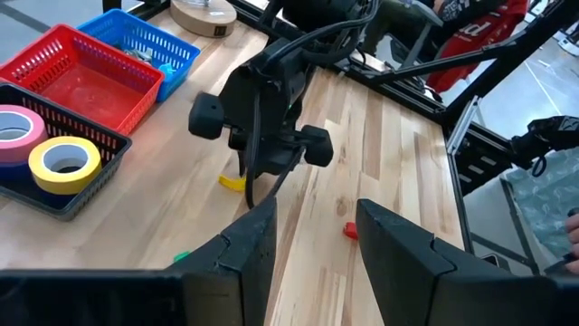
On the horizontal axis of the image, the gripper is positioned relative to the yellow tape roll near (65, 158) on the right.
Relative to the gripper, the pink tape roll near (23, 131) is on the left.
To get to the spot where the black basket near (65, 122) is, the pink tape roll near (23, 131) should go, by the camera's axes, 2.7 centimeters right, 1.4 centimeters up and 2.5 centimeters forward.
